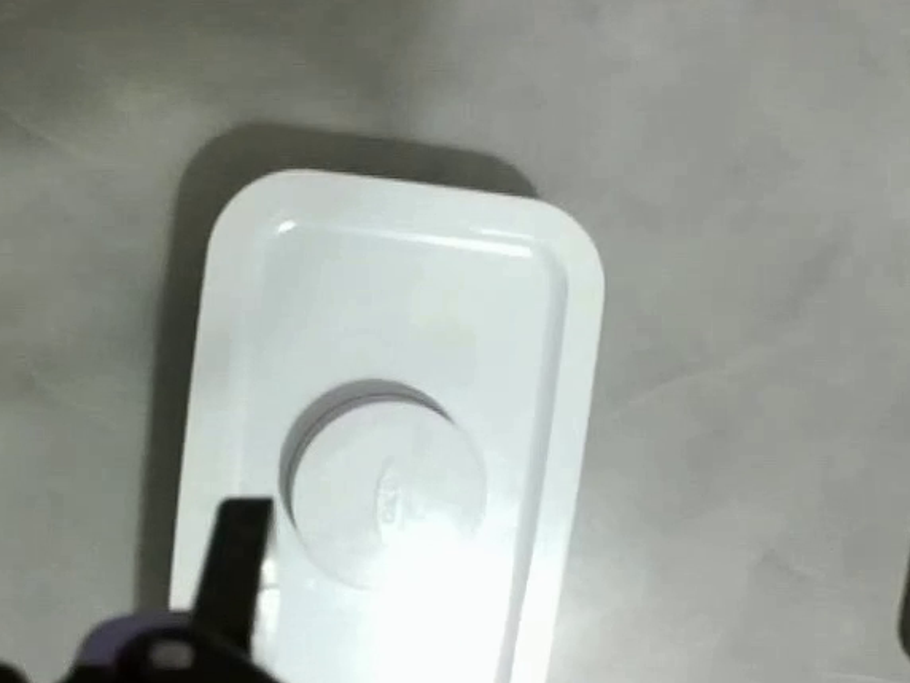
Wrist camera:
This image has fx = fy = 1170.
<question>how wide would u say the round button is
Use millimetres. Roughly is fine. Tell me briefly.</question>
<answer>I'd say 58 millimeters.</answer>
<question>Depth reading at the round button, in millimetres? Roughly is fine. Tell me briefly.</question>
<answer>344 millimeters from the camera.</answer>
